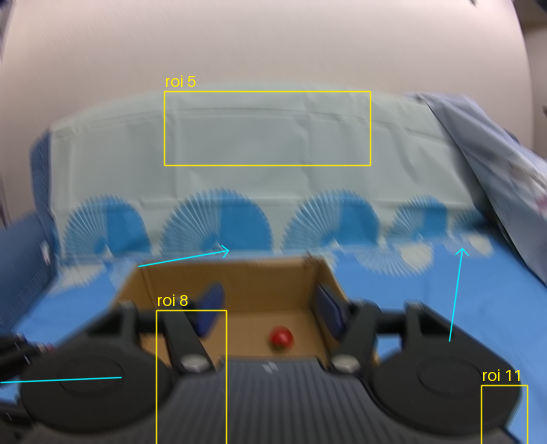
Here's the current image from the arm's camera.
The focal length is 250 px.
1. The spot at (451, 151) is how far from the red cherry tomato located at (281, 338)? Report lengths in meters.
0.796
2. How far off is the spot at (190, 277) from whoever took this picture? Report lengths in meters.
0.376
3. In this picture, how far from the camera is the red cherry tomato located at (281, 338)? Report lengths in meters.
0.330
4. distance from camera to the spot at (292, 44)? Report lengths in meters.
0.654
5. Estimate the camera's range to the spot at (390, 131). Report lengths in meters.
0.636
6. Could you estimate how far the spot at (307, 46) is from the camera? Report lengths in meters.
0.660
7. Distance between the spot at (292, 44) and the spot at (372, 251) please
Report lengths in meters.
0.677
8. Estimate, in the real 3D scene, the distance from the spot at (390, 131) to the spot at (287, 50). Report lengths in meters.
0.408
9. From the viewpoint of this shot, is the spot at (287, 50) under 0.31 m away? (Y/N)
N
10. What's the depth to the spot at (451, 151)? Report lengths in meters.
0.671
